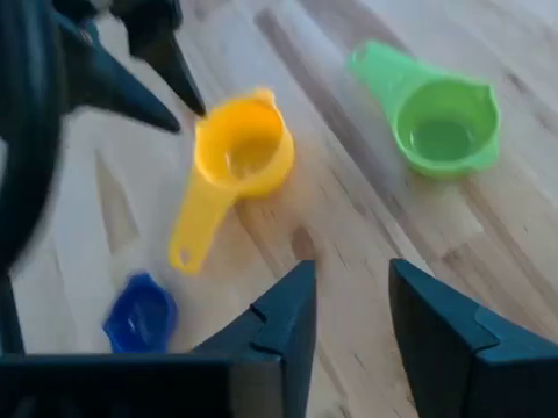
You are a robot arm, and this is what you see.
Should someone behind the camera, looking the same way, grab the green cup at (444, 122) with their left or right hand if they want to reach across their body? left
Would nudging the small blue cup at (140, 314) leftward in the camera's view give it more room from the green cup at (444, 122)? yes
